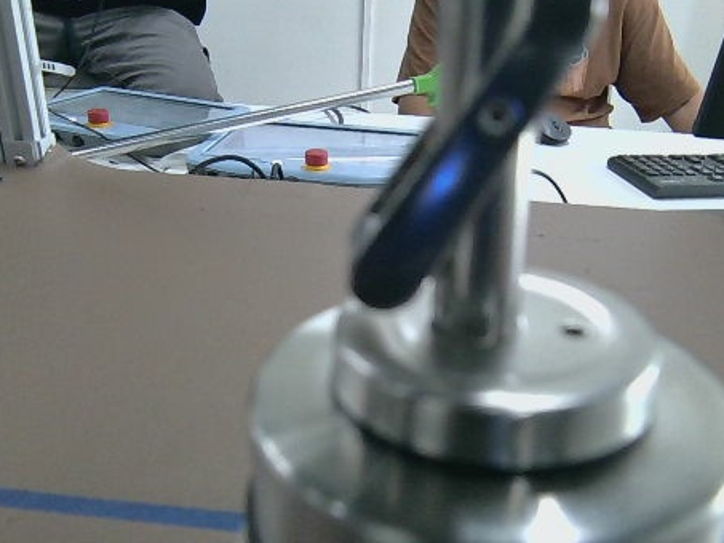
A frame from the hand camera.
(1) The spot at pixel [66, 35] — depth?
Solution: 59.9 in
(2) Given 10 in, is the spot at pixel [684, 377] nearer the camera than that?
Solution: yes
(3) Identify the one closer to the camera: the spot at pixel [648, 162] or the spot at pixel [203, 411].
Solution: the spot at pixel [203, 411]
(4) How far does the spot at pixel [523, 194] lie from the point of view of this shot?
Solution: 5.2 in
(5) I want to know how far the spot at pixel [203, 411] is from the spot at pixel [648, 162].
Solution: 33.8 in
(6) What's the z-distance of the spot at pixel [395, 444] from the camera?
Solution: 5.1 in
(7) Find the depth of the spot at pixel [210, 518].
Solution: 11.3 in
